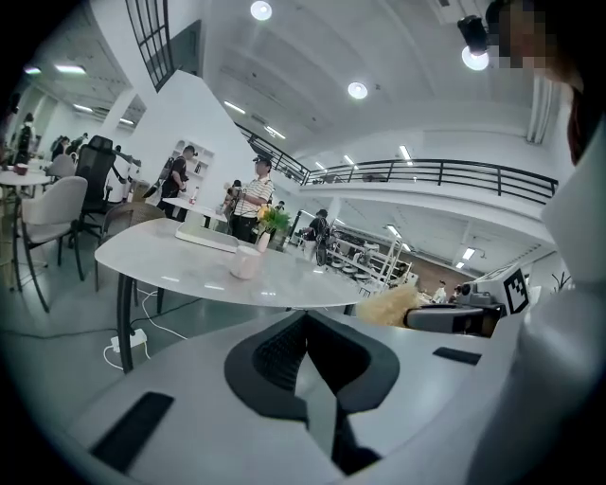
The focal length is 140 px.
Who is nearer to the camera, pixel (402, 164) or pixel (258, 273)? Pixel (258, 273).
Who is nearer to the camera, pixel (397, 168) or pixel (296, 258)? Pixel (296, 258).
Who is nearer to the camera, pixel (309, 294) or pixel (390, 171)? Pixel (309, 294).
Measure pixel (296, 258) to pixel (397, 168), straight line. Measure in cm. Around 372 centimetres.
